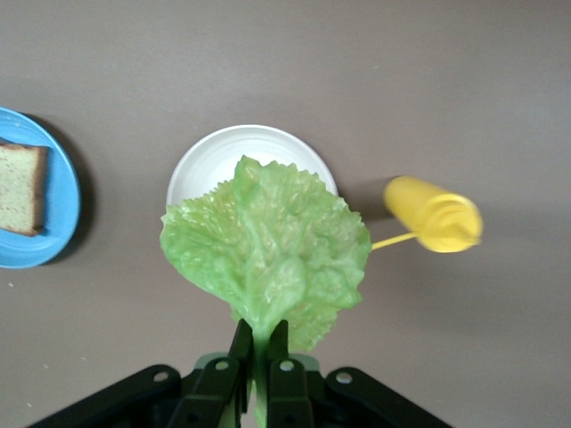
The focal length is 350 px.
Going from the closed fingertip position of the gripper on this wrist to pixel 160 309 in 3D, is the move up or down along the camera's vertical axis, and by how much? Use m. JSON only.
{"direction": "down", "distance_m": 0.067}

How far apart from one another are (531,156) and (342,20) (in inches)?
10.13

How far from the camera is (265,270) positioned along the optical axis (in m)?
0.145

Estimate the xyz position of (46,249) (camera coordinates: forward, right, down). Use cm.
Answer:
(43.9, -30.9, 4.3)

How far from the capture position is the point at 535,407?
0.448m

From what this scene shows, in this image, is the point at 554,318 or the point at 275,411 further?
the point at 554,318

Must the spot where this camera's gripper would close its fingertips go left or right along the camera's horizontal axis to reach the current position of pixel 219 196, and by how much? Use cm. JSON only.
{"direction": "left", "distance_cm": 2.0}

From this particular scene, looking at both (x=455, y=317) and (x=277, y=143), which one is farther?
(x=455, y=317)

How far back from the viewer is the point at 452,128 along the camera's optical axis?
0.382 m

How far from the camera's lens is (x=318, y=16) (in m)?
0.370

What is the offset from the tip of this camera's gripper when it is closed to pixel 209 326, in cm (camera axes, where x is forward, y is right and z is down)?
(29.7, -9.4, 8.9)

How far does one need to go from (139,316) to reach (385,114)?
1.335ft

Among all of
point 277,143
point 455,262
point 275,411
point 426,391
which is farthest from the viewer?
point 426,391

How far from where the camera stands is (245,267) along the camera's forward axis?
0.480 feet

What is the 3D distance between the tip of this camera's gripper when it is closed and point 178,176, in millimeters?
278

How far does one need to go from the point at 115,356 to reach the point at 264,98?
406 millimetres

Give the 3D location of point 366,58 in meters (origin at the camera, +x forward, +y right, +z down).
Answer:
(0.375, 0.086, -0.171)

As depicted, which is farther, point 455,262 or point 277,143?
point 455,262

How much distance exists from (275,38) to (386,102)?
142 mm

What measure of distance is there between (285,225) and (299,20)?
31.1 cm

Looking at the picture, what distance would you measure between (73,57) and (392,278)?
18.21 inches

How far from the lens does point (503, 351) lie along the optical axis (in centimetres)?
43.4

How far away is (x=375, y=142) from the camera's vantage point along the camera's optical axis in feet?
1.287

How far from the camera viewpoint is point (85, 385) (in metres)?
0.497

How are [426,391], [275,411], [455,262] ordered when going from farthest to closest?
1. [426,391]
2. [455,262]
3. [275,411]

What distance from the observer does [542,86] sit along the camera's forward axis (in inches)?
14.38

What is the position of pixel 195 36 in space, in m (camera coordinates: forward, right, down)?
(0.385, -0.103, -0.201)
